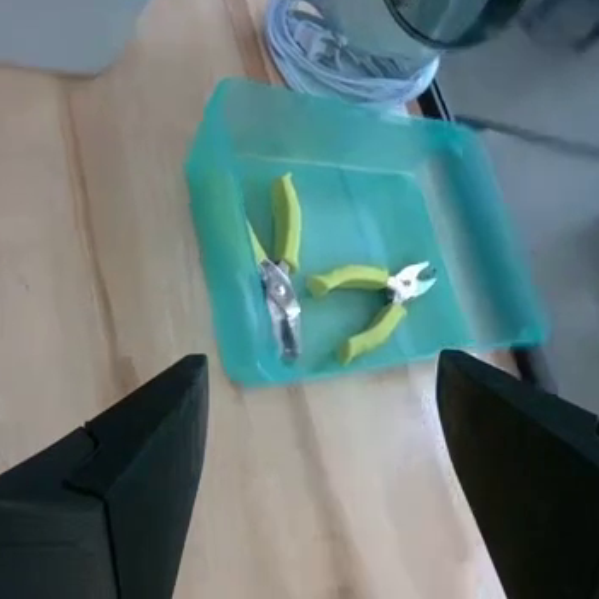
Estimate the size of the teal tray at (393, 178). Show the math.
Physical size ~ 19.1 cm
Opposite edges: (342, 103), (383, 366)
Apparent size = sqrt((383 - 342)**2 + (366 - 103)**2) = 266 px
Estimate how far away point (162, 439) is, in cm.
7.6
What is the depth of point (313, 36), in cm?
44.4
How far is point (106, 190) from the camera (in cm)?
34.0
